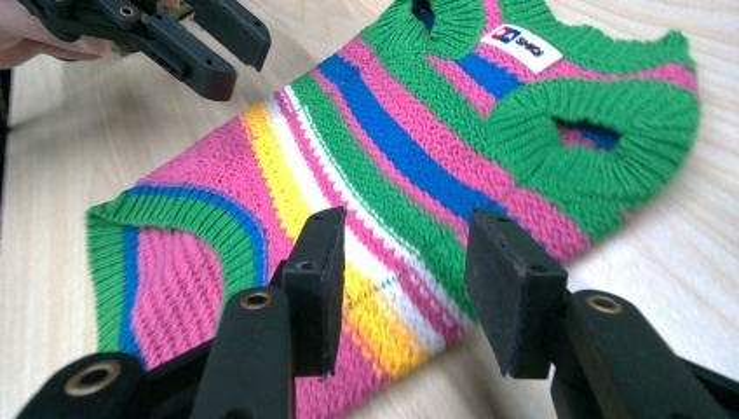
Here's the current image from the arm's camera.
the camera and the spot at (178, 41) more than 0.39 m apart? no
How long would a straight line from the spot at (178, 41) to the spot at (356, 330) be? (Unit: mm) roughly 142 mm
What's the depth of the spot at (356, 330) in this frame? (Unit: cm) 12.5 cm, roughly.
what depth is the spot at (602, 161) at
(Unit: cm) Its depth is about 13.1 cm.
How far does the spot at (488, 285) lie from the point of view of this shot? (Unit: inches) Maybe 3.3 in.
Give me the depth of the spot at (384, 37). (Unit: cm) It's about 19.3 cm away.
